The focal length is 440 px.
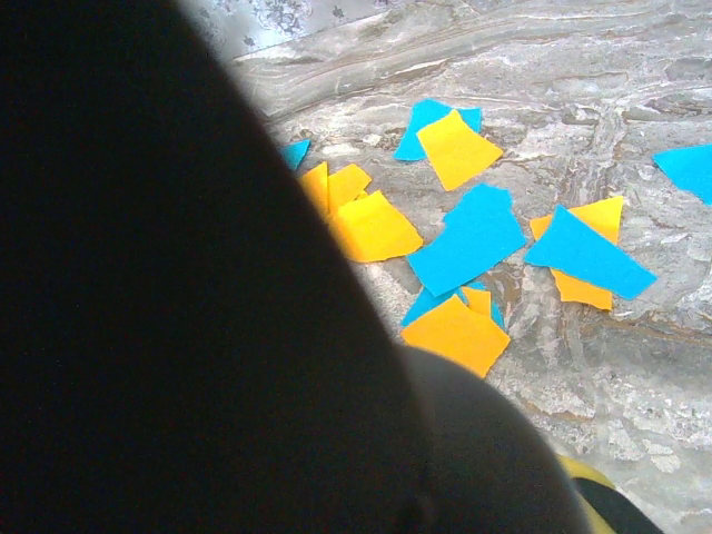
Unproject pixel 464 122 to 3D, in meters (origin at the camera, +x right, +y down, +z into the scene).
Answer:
(0.088, -0.119, 0.357)

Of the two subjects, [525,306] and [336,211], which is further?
[336,211]

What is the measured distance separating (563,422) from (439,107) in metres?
0.27

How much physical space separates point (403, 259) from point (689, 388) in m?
0.18

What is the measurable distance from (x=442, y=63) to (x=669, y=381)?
1.042 feet

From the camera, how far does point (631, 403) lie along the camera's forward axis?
22.6cm

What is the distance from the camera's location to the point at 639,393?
0.746 feet

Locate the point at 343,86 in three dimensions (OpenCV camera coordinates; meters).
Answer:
(-0.014, -0.184, 0.439)

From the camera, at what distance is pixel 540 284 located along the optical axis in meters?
0.27

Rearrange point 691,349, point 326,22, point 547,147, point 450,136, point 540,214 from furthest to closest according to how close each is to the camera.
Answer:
1. point 326,22
2. point 450,136
3. point 547,147
4. point 540,214
5. point 691,349

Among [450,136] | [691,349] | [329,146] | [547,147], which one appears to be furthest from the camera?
[329,146]

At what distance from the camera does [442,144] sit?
0.35 meters

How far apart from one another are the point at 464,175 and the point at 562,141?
0.242 feet

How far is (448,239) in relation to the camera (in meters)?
0.31

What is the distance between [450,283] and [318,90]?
268 millimetres

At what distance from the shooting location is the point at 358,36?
47.0 centimetres

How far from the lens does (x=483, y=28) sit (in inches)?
16.07

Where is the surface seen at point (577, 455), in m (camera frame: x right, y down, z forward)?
(0.114, 0.098, 0.223)

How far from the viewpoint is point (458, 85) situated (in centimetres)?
38.3

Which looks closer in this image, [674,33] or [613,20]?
[674,33]

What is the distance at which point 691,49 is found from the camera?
0.32m

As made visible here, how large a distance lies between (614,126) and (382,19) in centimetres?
28.2

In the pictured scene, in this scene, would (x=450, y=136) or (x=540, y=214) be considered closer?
(x=540, y=214)
